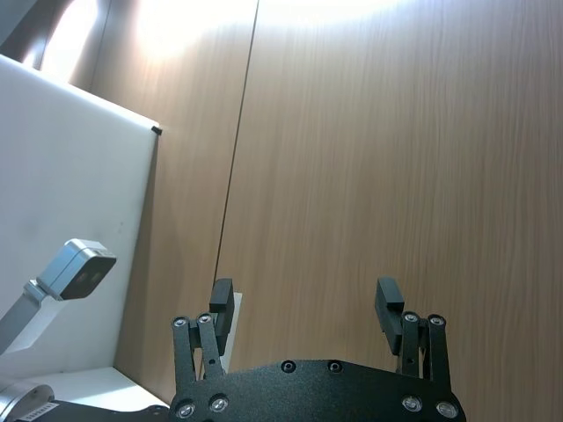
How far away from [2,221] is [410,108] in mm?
807

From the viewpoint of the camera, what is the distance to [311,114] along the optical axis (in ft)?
2.096

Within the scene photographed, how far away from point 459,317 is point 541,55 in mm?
339

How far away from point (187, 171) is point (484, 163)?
0.652m

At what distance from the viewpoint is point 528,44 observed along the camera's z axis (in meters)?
0.432

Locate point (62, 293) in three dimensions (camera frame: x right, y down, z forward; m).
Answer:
(-0.161, 0.060, 0.249)

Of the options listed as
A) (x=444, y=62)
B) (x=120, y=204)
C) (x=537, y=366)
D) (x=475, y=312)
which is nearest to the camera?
(x=537, y=366)

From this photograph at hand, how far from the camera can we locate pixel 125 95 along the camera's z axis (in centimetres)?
118.5

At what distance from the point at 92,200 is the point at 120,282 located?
0.747 feet

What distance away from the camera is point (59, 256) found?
0.828 ft

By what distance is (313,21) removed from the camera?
67.6 centimetres

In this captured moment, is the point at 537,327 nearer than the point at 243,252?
Yes

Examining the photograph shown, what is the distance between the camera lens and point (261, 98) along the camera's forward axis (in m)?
0.733

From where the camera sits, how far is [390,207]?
51.4 centimetres

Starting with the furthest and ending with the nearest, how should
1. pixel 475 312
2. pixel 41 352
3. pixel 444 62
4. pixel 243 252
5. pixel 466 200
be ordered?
1. pixel 41 352
2. pixel 243 252
3. pixel 444 62
4. pixel 466 200
5. pixel 475 312

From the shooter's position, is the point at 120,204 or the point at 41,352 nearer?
the point at 41,352

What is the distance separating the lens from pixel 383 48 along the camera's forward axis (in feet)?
1.855

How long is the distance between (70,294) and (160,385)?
2.077ft

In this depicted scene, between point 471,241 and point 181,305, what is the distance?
2.016 ft

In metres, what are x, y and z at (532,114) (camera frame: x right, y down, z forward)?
(0.303, -0.117, 0.416)

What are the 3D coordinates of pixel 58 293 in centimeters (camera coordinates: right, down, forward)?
(-16.2, 5.9, 24.7)

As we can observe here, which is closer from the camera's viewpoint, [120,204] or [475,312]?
[475,312]

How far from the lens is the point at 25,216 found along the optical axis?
73.4 cm
